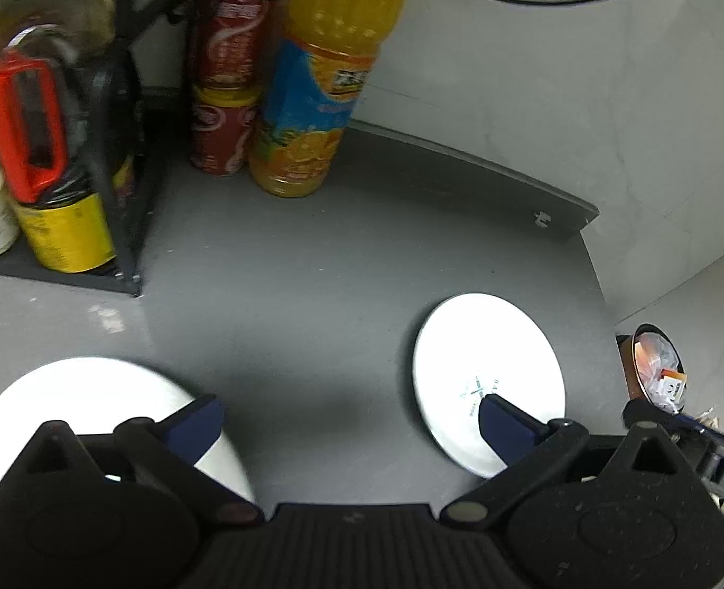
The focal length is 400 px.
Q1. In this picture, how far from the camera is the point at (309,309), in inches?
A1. 13.1

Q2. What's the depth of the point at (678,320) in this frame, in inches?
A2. 31.3

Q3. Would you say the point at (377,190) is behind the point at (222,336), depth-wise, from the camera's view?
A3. Yes

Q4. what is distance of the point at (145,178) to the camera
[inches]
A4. 10.3

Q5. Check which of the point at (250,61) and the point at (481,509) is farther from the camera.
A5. point at (250,61)

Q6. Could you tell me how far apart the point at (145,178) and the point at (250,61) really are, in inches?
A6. 4.9

